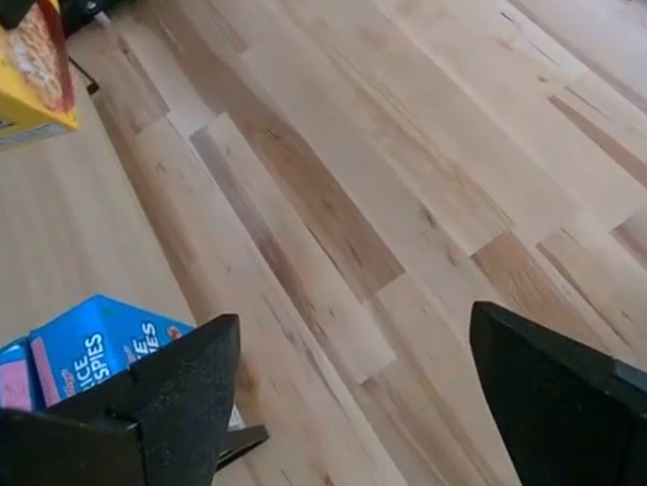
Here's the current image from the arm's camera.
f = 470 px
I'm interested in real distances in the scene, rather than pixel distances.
Measured point to point, the point at <265, 479> and the point at <614, 278> are 289 millimeters apart.
The point at <21, 343> has a depth from the camera of 227 millimeters.
Out of the point at <265, 479> and the point at <61, 167>, closest to the camera is the point at <265, 479>.
The z-distance from the camera to the point at <614, 278> is 341 millimeters.
